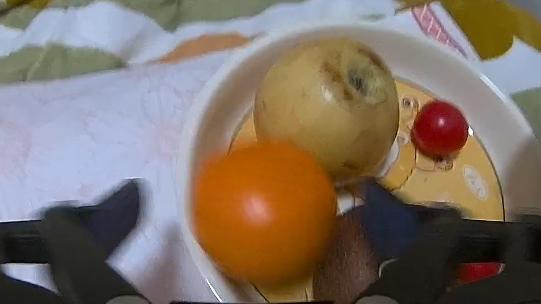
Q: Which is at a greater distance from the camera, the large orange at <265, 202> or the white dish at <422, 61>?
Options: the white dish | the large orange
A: the white dish
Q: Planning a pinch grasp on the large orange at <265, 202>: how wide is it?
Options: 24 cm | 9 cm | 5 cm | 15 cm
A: 5 cm
